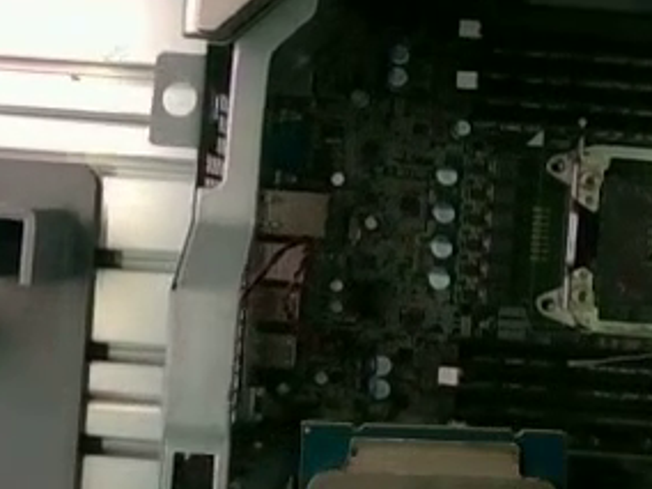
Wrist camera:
What distance separates point 453,476 from point 453,251?
[1] 124 mm [2] 218 mm
Answer: [2] 218 mm
Tell me: point 430,469 or point 641,171, which is nearer the camera?
[1] point 430,469 [2] point 641,171
Answer: [1] point 430,469
How far from the camera would you say point 313,125 is?
[1] 368 mm [2] 703 mm
Answer: [1] 368 mm
Is the camera more than 500 mm away from point 453,251?
[1] No [2] Yes
Answer: [1] No
What distance is there between point 118,132 and point 499,462?
[1] 69 mm [2] 280 mm [3] 139 mm [4] 562 mm
Answer: [2] 280 mm
